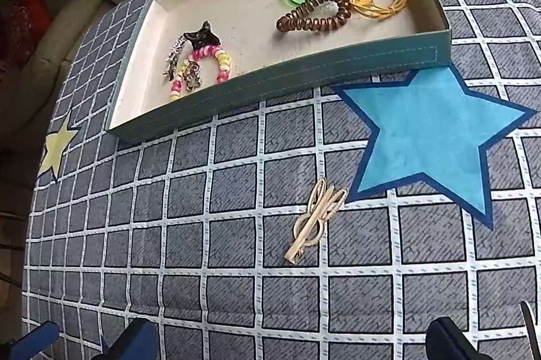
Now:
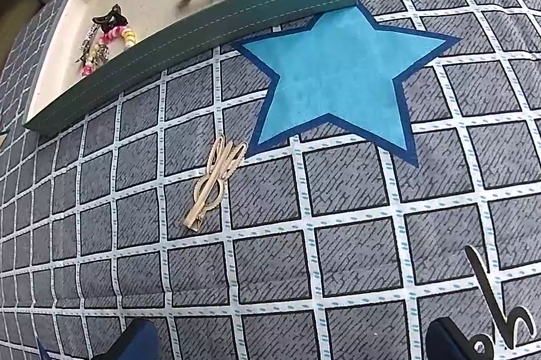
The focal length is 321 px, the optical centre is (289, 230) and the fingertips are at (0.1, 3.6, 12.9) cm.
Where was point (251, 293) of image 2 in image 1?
[340, 324]
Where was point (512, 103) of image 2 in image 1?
out of view
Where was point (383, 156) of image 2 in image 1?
[465, 218]
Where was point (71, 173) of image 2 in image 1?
[158, 186]
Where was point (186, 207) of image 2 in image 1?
[284, 239]
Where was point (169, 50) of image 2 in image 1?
[271, 84]
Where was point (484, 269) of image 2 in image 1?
[533, 321]
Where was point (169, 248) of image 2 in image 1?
[264, 275]
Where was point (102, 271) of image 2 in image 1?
[189, 286]
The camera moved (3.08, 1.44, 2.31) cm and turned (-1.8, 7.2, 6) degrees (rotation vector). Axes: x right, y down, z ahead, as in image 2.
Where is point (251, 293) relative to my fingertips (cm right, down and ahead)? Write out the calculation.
Match in image 1: (340, 324)
Lens distortion: small
Corrected for the turn = (340, 324) rotated by (1.8, -7.2, -6) degrees = (308, 308)
Shift in x = 308 - 251 = 57 px
Pixels from centre = 308 - 289 = 19 px
Depth = (focal length * move right - pixels from centre * move ahead) / shift = (321 * 3.08 - 19 * 2.31) / 57 = (988.68 - 43.89) / 57 = 944.79 / 57 = 16.6 cm
Right of the camera = (x - centre x) * depth / focal length = (251 - 289) * 16.6 / 321 = -2.0 cm
Down from the camera = (y - centre y) * depth / focal length = (293 - 230) * 16.6 / 321 = 3.3 cm
Offset = (right, down, depth) - fingertips = (-2.0, 3.3, 16.6) - (0.1, 3.6, 12.9) = (-2.1, -0.3, 3.7) cm
Between the fingers? no
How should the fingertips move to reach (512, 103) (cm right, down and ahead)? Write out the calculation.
Match in image 1: out of view, so can't triangulate
Depth by eye ≈ 13.0 cm
Right of the camera ≈ 11.8 cm
Down from the camera ≈ -6.7 cm
Offset = (right, down, depth) - fingertips = (11.8, -6.7, 13.0) - (0.1, 3.6, 12.9) = (11.7, -10.3, 0.1) cm
Between the fingers? no
